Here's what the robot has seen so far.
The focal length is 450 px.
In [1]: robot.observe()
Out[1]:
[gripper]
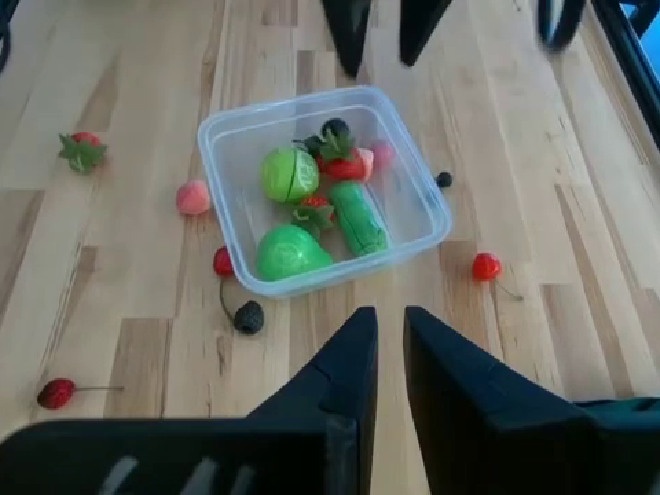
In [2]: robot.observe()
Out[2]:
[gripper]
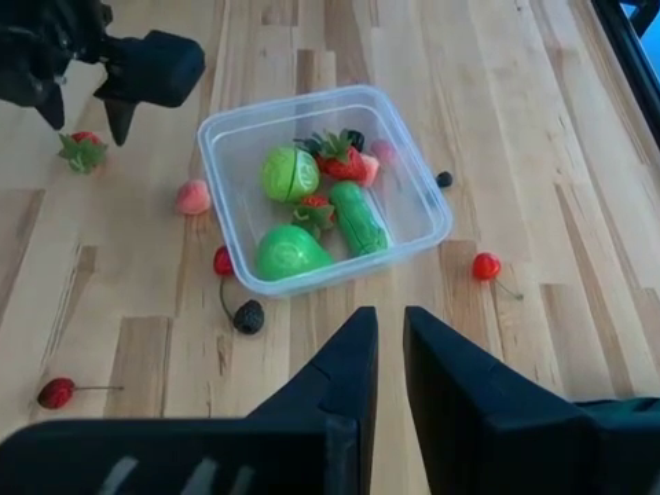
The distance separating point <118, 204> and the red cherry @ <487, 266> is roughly 13 inches.
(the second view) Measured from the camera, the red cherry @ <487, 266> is 15 inches away.
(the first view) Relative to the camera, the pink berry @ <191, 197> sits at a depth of 16 inches.
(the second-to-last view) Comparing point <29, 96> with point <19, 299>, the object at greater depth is point <29, 96>.
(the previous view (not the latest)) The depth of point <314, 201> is 16 inches.
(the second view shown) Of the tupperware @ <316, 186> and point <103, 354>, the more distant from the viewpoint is the tupperware @ <316, 186>.
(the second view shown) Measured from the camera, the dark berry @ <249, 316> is 14 inches away.
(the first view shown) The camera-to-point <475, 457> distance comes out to 2 inches.
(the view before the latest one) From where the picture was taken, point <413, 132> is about 18 inches away.
